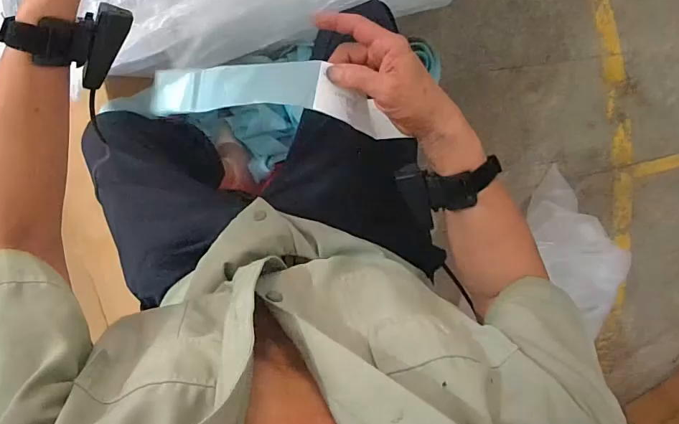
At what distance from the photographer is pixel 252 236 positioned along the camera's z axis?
0.460m

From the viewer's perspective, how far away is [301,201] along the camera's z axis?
582 millimetres

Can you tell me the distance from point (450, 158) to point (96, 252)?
0.796m

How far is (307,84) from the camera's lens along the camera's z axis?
0.404 m

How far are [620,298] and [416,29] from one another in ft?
3.195

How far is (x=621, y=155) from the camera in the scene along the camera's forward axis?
102.3cm

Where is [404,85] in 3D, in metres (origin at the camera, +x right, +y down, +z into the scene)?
(0.062, -0.112, 0.391)

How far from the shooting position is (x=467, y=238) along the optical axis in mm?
451

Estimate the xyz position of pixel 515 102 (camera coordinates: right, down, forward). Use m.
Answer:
(0.452, -0.248, 1.022)

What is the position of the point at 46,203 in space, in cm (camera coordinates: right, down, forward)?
(-22.4, 0.0, 28.8)

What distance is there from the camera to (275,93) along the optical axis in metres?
0.411

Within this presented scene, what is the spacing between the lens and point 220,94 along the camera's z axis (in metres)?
0.436

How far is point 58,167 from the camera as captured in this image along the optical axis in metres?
0.300

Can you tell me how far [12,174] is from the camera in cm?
25.6

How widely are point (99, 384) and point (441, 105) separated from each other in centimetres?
37.4
